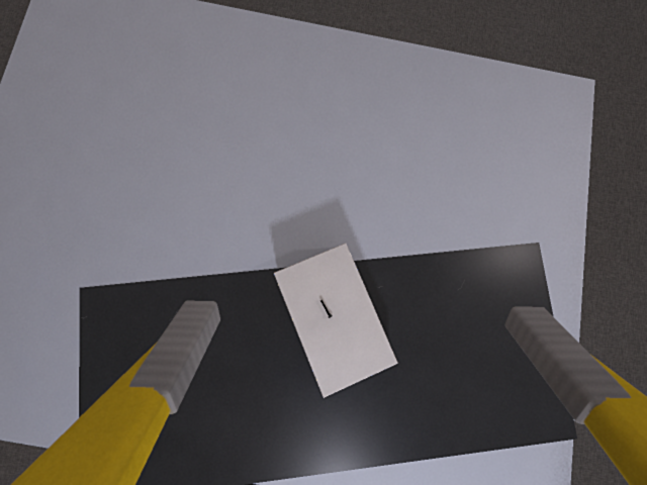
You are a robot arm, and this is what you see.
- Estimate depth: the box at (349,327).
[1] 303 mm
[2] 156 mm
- [1]
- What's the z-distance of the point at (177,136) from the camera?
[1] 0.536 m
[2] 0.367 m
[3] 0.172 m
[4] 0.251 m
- [2]
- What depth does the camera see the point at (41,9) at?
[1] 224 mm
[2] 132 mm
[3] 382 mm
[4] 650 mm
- [3]
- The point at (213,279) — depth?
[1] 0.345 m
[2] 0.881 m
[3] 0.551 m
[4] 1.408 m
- [1]
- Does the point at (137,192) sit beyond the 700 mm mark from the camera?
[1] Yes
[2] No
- [2]
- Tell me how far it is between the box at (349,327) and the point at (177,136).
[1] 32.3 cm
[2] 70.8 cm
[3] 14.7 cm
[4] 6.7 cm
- [1]
